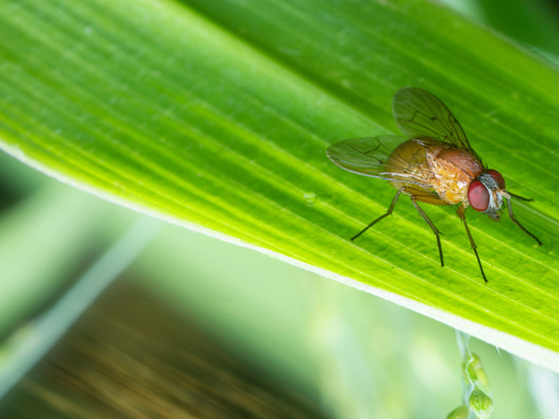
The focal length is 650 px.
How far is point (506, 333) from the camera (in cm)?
2.4
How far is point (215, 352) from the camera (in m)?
0.038
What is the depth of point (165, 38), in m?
0.027
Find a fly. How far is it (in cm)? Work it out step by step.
Location: (427, 163)
Edges: (343, 140), (542, 243)
Size in the image = √((542 - 343)² + (243 - 140)²) = 224 px
True size ≈ 1.1 cm
Distance = focal length · true size / size in the image = 650 · 1.1 / 224 = 3.2 cm
